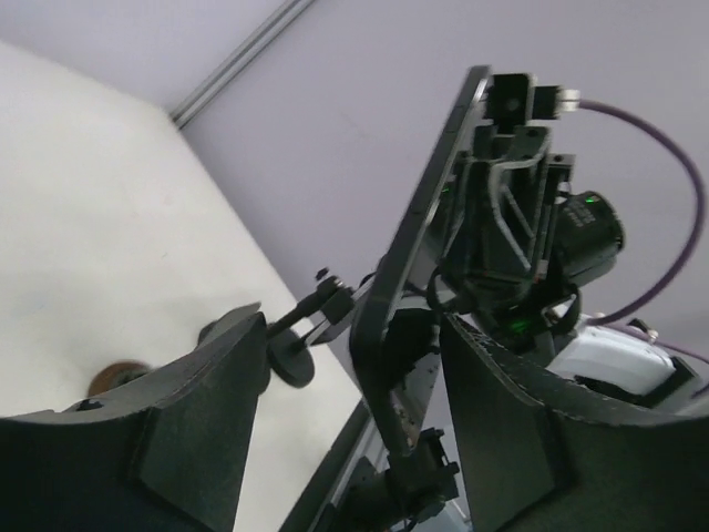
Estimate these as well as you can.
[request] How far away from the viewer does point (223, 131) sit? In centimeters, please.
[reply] 91.4 cm
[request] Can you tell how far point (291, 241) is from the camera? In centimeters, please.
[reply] 89.9 cm
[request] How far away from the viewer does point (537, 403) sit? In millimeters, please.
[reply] 74 mm
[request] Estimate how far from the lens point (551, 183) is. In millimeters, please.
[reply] 280 mm
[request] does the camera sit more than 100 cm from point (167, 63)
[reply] No
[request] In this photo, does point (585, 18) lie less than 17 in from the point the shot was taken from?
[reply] No
